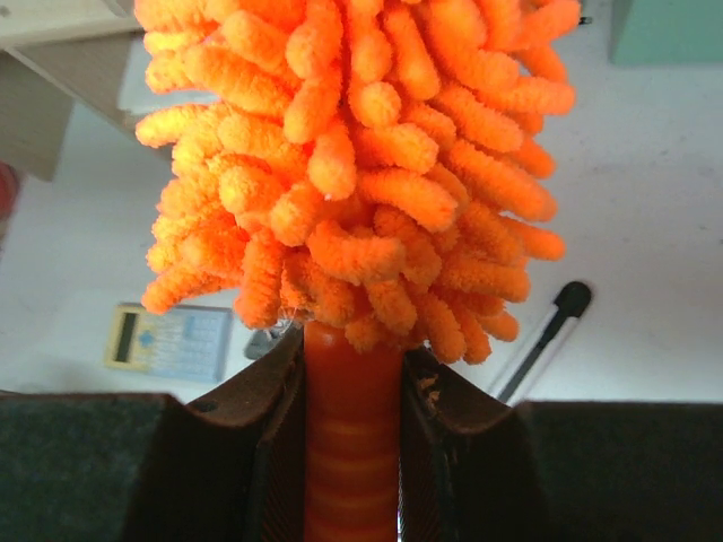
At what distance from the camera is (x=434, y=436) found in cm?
6.4

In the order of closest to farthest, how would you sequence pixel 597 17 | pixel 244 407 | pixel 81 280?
1. pixel 244 407
2. pixel 597 17
3. pixel 81 280

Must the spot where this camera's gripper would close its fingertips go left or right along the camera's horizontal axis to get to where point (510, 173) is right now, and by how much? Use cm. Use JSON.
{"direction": "right", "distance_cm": 3.3}

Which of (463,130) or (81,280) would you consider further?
(81,280)

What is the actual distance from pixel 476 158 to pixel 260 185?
0.044m

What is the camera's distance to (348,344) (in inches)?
3.94

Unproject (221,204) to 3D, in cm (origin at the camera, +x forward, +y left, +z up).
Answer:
(9.0, 2.8, 1.4)

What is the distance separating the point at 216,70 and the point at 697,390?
455 mm

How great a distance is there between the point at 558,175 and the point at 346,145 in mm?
433

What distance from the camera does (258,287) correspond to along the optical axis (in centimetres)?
8.5

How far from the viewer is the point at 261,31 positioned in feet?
0.249

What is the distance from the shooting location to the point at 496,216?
99mm

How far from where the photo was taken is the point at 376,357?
4.04 inches

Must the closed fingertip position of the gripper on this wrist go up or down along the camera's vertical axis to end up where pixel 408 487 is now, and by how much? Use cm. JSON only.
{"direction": "down", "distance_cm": 2.5}

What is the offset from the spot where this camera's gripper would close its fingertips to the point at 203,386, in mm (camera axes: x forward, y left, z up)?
(359, 177, -109)

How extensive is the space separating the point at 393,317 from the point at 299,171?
0.112ft

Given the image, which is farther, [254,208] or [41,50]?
[41,50]

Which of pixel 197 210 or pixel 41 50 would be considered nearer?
pixel 197 210

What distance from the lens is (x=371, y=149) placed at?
86 mm

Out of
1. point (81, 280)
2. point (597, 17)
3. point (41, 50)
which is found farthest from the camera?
point (81, 280)

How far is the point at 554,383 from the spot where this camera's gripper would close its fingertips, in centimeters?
32.7

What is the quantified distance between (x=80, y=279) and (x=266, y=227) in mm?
629

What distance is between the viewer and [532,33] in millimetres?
93

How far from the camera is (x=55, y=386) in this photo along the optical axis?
569 millimetres

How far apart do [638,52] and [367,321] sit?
19.84 inches

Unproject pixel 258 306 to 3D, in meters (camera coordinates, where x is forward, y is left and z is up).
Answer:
(0.085, 0.019, -0.006)

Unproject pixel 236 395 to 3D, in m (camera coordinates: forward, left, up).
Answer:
(0.085, 0.024, -0.023)
